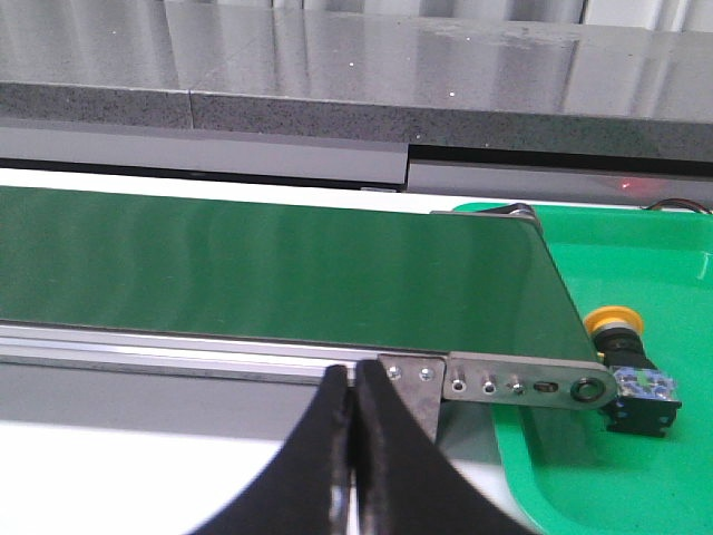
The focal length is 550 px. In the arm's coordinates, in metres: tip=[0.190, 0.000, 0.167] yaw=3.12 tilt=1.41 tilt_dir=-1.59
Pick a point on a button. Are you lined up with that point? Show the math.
Button: at (631, 363)
Where the gripper would land if lowered vertically: below the picture
Gap right in the picture ≈ 0.154 m
Gap up in the picture ≈ 0.160 m
Picture right, in the arm's axes = (cos(yaw), sin(yaw)) = (cos(3.12), sin(3.12)) = (-1.000, 0.022)
Picture up, in the arm's axes = (-sin(yaw), cos(yaw)) = (-0.022, -1.000)
Move = gap right * picture right + gap up * picture up = 0.154 * (-1.000, 0.022) + 0.160 * (-0.022, -1.000) = (-0.158, -0.157) m
Target = tip + move = (0.190, 0.000) + (-0.158, -0.157) = (0.032, -0.157) m
Distance to move = sqrt((-0.158)^2 + (-0.157)^2) = 0.223 m
Lined up (within 0.02 m)? 0.223 >= 0.02, so no
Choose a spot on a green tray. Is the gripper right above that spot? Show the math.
Green tray: at (647, 278)
Where the gripper would land if lowered vertically: below the picture
Gap right in the picture ≈ 0.235 m
Gap up in the picture ≈ 0.301 m
Picture right, in the arm's axes = (cos(yaw), sin(yaw)) = (cos(3.12), sin(3.12)) = (-1.000, 0.022)
Picture up, in the arm's axes = (-sin(yaw), cos(yaw)) = (-0.022, -1.000)
Move = gap right * picture right + gap up * picture up = 0.235 * (-1.000, 0.022) + 0.301 * (-0.022, -1.000) = (-0.242, -0.296) m
Target = tip + move = (0.190, 0.000) + (-0.242, -0.296) = (-0.052, -0.296) m
Distance to move = sqrt((-0.242)^2 + (-0.296)^2) = 0.382 m
Lined up (within 0.02 m)? 0.382 >= 0.02, so no
